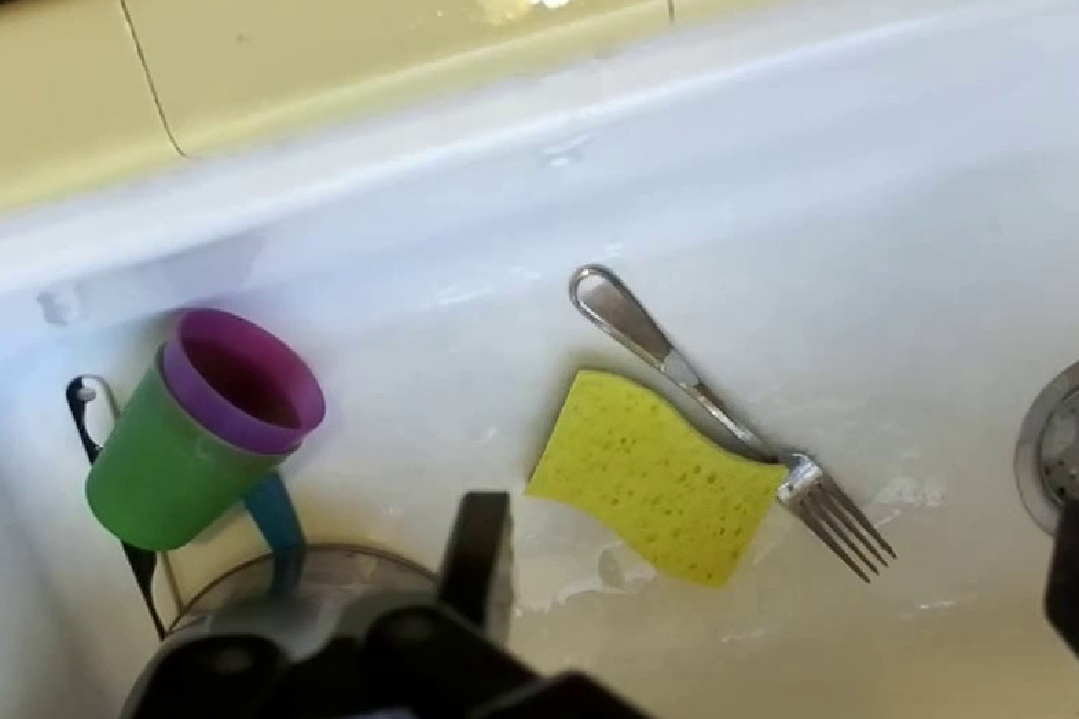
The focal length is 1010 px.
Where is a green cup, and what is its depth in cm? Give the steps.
Position in the image: (168, 470)
Edges: (113, 430), (223, 512)
Apparent span = √((223 - 113)² + (512 - 430)²) = 137 px
True span ≈ 6.1 cm
Depth = focal length · true span / apparent span = 1010 · 6.1 / 137 = 45.0 cm
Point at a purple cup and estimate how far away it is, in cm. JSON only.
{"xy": [245, 382], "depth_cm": 48.4}
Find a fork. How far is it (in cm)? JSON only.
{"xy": [681, 369], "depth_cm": 50.1}
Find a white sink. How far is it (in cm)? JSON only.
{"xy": [872, 154], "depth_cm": 47.5}
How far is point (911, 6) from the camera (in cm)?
30.7
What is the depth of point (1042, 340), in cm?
50.0
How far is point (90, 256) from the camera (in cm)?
33.4
